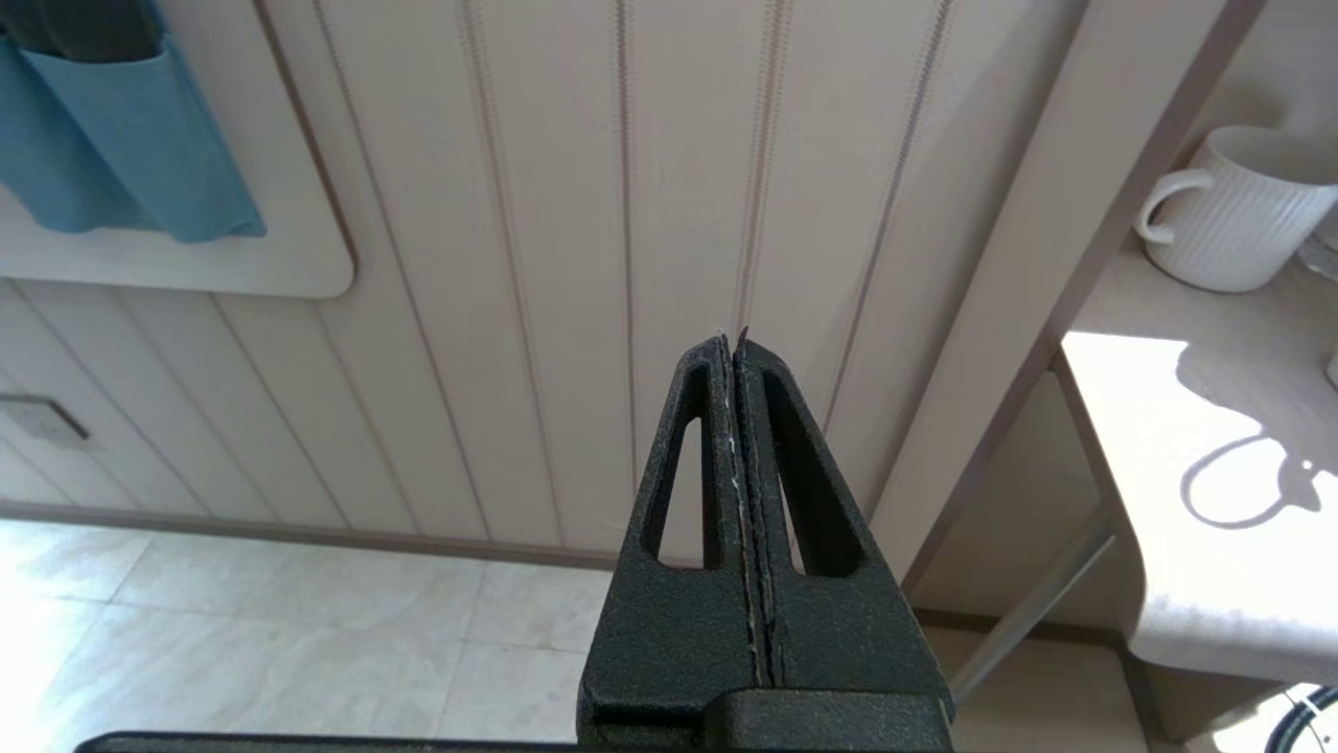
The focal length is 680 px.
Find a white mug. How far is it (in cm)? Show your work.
Pixel: (1233, 203)
Edge pixels: (1190, 160), (1295, 251)
Size in pixels = √((1295 − 1190)² + (251 − 160)²) = 139 px
Physical size ≈ 9.5 cm
Distance = focal length × physical size ÷ size in pixels = 680 × 9.5 ÷ 139 = 46.5 cm
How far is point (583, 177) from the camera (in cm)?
61.0
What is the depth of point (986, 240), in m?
0.62
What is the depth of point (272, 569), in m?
1.07
